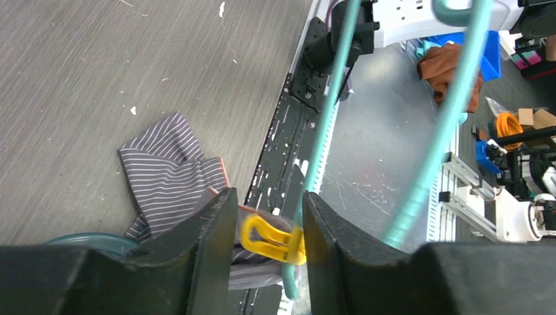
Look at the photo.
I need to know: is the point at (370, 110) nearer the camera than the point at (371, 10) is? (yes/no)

No.

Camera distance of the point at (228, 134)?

~18.3 inches.

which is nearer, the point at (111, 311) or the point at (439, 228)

The point at (111, 311).

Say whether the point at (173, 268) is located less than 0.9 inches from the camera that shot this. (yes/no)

No.

